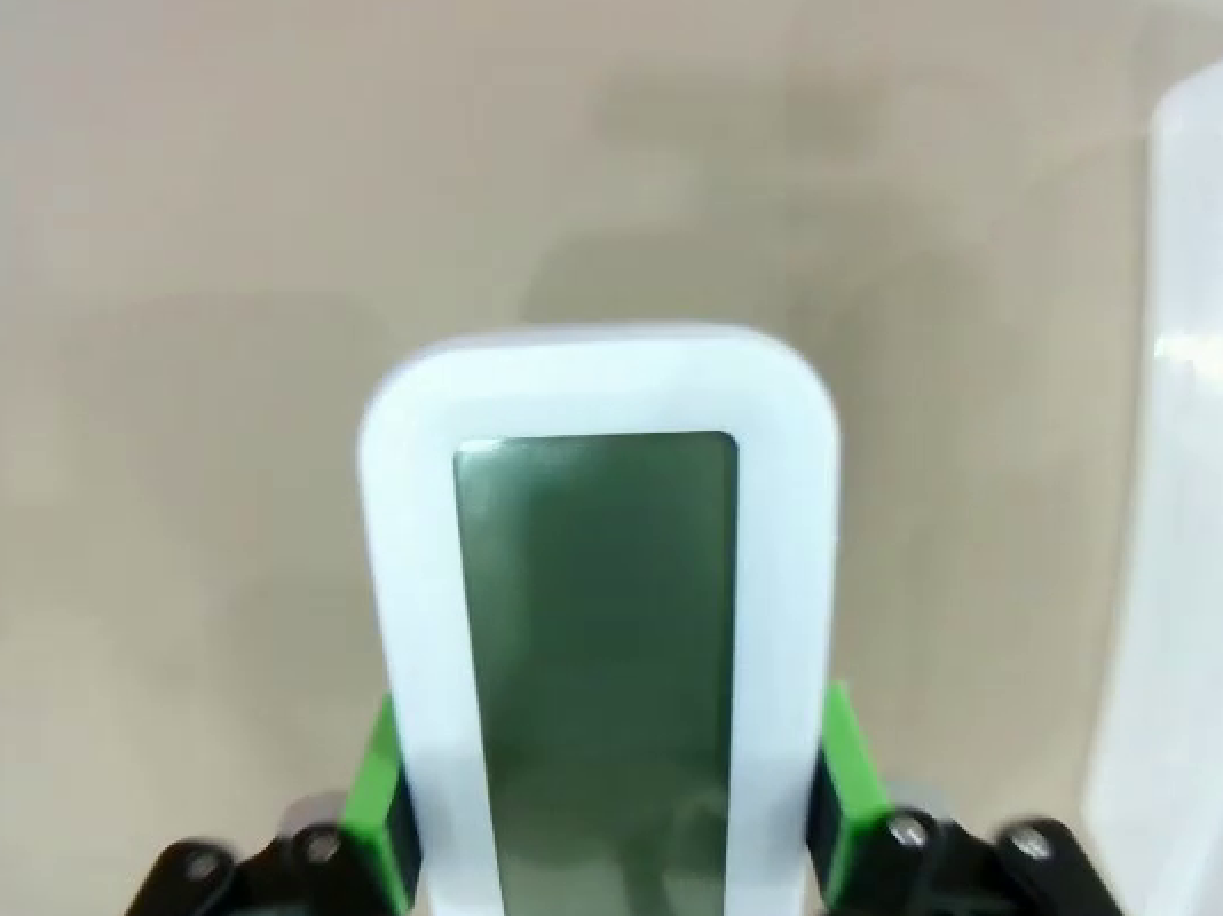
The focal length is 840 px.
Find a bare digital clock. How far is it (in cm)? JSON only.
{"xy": [598, 633], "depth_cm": 11.1}
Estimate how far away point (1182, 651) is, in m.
0.215
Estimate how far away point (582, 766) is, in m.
0.115
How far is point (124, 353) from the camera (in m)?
0.248
